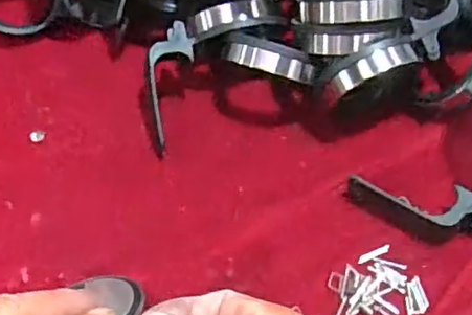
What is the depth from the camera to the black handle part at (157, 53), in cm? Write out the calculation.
Edges: (190, 38), (156, 149)
Actual span across the line of sight: about 7.9 cm
Span in pixels = sqrt((190 - 156)^2 + (149 - 38)^2) = 116 px
Focal length: about 650 px
Distance = focal length * actual span / span in pixels = 650 * 7.9 / 116 = 44.3 cm
